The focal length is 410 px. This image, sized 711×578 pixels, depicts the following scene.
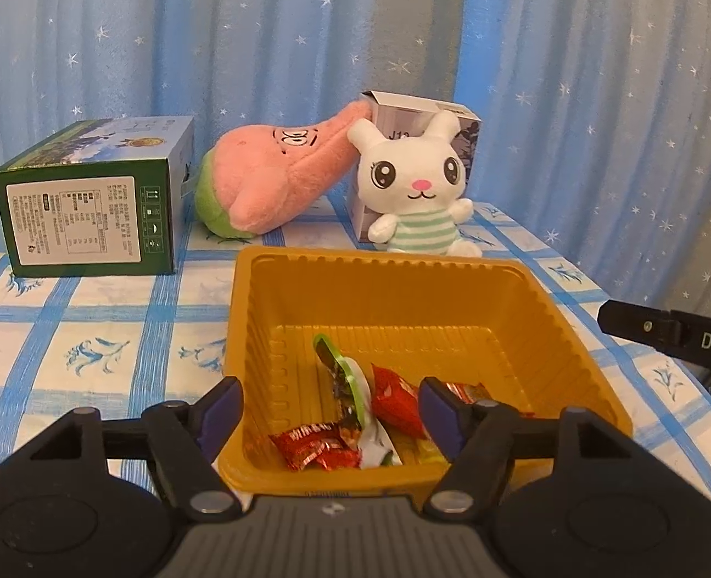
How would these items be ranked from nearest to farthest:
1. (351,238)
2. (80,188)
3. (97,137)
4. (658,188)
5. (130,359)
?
(130,359) → (80,188) → (97,137) → (351,238) → (658,188)

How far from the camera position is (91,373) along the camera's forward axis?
10.95 inches

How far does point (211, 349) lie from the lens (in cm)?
33.1

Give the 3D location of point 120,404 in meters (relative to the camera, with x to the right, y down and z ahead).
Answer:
(-0.176, 0.088, 0.264)

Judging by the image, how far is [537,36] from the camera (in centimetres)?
60.2

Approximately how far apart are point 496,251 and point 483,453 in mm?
548

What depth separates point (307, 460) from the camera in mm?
244

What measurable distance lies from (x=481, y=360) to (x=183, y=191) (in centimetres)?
37.7

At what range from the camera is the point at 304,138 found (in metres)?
0.493

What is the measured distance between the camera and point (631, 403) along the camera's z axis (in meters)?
0.345

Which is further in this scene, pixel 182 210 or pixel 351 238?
pixel 351 238

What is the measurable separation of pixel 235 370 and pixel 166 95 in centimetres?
65.8

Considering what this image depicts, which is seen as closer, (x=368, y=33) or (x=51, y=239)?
(x=51, y=239)

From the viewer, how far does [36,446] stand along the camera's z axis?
6.4 cm

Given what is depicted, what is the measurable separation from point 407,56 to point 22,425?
684mm

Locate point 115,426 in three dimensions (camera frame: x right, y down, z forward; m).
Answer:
(-0.057, 0.033, 0.082)

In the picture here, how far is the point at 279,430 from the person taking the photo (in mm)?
274

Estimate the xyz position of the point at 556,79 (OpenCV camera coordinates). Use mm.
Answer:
(382, -388, 627)

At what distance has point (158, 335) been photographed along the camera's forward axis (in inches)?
13.08

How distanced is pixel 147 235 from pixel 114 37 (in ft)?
1.581

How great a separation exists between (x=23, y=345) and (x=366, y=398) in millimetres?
308

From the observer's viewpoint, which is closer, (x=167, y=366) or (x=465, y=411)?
(x=465, y=411)

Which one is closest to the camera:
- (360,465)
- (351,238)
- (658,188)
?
(360,465)
